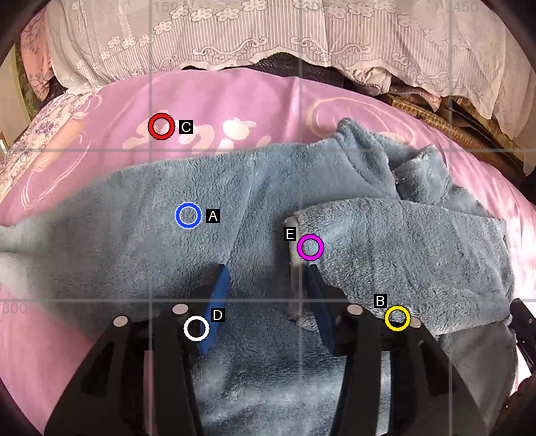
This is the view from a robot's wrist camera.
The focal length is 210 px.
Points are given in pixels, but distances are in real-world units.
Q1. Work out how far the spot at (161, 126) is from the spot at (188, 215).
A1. 5.8 in.

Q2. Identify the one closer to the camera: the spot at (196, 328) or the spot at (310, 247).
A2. The spot at (196, 328).

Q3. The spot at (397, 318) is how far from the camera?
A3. 3.4 in.

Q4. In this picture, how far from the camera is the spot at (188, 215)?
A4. 4.8 in.

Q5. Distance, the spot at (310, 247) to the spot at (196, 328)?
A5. 2.9 in.

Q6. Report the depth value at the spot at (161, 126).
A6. 7.7 in.

